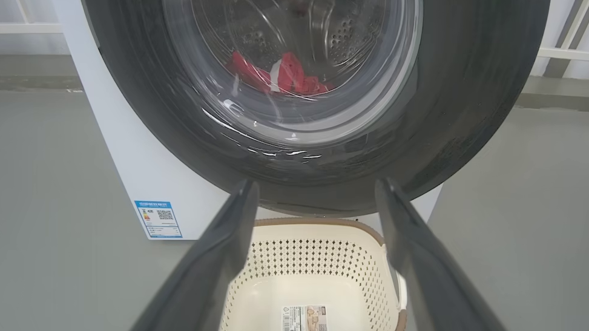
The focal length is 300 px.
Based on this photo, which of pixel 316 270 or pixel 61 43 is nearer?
pixel 316 270

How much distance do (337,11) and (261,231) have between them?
0.392m

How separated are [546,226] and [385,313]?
1.898ft

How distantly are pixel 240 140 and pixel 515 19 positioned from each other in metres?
0.358

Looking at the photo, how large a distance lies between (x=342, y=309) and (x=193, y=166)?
378 millimetres

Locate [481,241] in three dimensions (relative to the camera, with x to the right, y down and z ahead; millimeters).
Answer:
(455, 187, 676)

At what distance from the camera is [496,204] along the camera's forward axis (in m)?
0.776

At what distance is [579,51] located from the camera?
1316 mm

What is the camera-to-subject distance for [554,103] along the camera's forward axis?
4.136 ft

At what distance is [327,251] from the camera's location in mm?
575

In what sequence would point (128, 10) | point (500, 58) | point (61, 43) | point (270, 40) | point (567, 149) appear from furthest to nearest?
point (61, 43)
point (567, 149)
point (270, 40)
point (128, 10)
point (500, 58)

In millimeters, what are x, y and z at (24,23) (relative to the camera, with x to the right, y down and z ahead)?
(-1157, -611, 1281)

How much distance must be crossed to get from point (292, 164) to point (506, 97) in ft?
0.924

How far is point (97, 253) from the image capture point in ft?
2.205

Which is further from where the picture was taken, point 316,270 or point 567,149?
point 567,149

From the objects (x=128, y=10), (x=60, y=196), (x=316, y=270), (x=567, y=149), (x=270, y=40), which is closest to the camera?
(x=128, y=10)

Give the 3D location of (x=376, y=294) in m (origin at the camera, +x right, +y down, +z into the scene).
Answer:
(0.145, 0.229, 0.507)

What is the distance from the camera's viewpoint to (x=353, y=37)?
44.6 centimetres

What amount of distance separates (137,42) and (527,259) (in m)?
0.869

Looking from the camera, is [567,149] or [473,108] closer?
[473,108]

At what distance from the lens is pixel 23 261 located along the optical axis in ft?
2.153

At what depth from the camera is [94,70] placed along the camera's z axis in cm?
43.2

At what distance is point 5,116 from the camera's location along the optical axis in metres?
1.177
